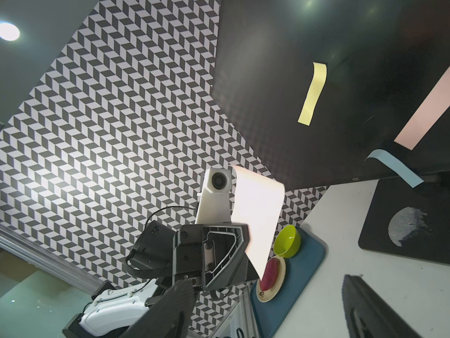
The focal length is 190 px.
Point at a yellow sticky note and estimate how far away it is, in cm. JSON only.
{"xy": [319, 73], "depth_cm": 23.3}
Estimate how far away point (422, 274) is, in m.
0.327
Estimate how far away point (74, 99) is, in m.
0.562
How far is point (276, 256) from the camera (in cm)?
64.9
